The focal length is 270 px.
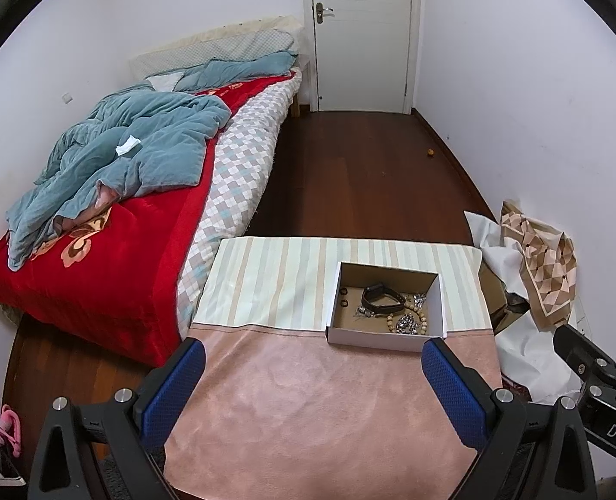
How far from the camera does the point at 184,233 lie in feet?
1.754

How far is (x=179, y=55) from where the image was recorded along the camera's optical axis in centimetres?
157.7

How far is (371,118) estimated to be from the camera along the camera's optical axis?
2042mm

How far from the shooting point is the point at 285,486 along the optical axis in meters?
0.266

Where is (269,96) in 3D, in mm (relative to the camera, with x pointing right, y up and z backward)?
(-199, 793, -1190)

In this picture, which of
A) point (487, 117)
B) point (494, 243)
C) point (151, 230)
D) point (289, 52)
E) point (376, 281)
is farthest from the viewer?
point (289, 52)

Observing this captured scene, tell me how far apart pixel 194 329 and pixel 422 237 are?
3.443ft

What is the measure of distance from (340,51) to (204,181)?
1881 mm

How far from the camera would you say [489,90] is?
91.9 cm

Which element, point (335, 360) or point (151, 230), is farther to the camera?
point (151, 230)

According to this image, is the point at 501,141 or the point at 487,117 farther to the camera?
the point at 487,117

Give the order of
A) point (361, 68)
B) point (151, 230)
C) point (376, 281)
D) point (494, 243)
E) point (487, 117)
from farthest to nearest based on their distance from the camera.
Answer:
point (361, 68) > point (487, 117) > point (494, 243) > point (151, 230) > point (376, 281)

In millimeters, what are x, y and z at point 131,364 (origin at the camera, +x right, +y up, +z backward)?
(-706, -446, -804)

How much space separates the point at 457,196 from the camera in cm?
133.7

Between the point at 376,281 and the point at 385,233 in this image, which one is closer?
the point at 376,281

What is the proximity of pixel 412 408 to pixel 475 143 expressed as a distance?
4.763ft

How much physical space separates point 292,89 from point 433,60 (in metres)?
1.134

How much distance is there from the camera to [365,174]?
58.41 inches

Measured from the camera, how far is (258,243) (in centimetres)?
56.9

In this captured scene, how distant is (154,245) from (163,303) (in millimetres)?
141

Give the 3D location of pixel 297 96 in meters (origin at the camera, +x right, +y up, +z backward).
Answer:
(-0.099, 1.358, -2.047)

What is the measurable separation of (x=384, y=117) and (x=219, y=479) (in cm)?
250.9

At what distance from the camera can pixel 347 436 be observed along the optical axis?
317 millimetres
